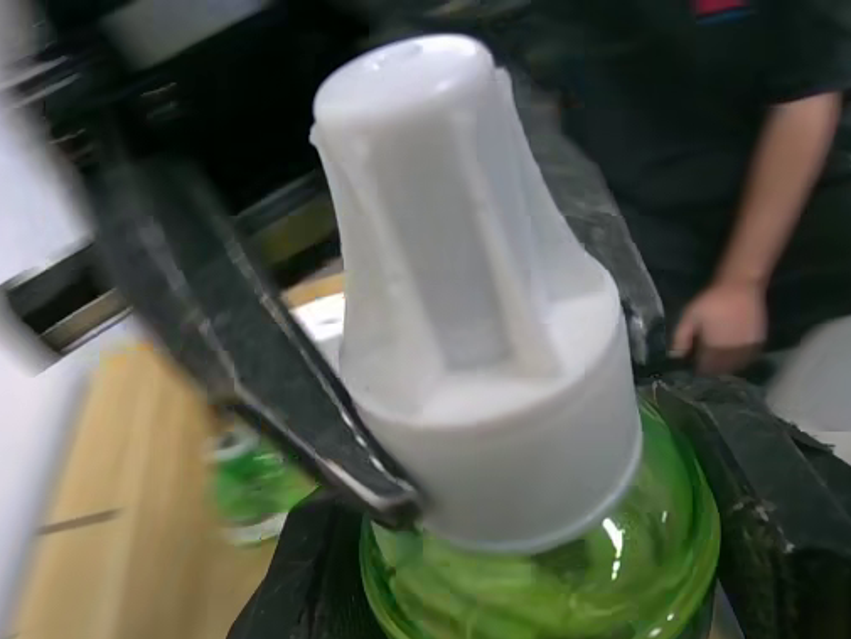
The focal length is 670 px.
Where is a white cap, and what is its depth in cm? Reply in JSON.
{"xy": [486, 358], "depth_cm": 5.8}
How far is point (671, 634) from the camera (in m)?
0.07
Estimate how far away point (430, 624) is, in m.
0.07
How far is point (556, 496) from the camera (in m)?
0.06
